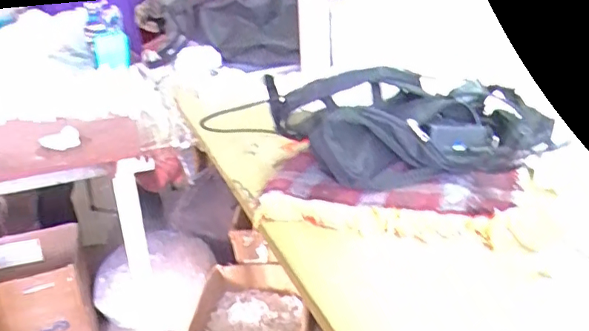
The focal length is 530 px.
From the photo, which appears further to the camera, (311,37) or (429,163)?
(311,37)

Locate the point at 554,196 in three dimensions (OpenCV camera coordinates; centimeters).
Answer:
(25.6, 3.0, 52.1)

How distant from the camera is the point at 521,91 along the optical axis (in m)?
1.529

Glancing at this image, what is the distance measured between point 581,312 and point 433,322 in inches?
5.62

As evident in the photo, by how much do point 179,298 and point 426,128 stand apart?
1.187m

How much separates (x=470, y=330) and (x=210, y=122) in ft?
1.468

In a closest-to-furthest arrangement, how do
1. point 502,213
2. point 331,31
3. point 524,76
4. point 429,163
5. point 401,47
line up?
point 502,213, point 429,163, point 331,31, point 401,47, point 524,76

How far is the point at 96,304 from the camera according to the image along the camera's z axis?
1.562 meters

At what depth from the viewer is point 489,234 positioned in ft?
1.751

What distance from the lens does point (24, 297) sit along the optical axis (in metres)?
1.389

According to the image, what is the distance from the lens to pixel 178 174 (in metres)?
1.107

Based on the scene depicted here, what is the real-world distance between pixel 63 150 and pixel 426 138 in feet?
2.553

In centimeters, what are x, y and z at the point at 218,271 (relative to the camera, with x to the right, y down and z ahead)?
(-22.9, 32.0, 159.3)

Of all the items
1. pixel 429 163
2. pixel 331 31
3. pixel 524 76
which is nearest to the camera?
pixel 429 163

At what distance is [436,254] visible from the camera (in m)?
0.543

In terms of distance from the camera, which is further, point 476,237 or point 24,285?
point 24,285

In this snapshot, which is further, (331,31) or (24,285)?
(24,285)

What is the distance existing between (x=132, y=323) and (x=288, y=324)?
0.492 metres

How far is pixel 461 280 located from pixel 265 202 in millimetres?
234

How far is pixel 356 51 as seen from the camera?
1.265 metres

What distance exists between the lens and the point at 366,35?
1262 millimetres

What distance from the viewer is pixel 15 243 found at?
5.076 ft

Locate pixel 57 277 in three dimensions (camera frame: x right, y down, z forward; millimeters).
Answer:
(-617, 290, 1379)
